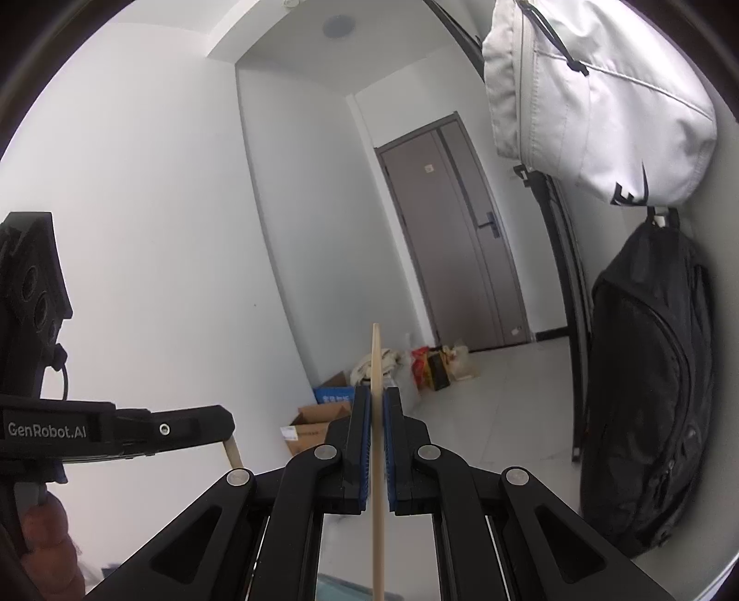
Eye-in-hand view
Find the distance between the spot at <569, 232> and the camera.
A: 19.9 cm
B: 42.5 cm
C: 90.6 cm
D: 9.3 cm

C

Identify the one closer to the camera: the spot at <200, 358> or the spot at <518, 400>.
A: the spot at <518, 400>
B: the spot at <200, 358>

B

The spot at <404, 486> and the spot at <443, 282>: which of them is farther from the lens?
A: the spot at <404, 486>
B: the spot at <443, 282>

B

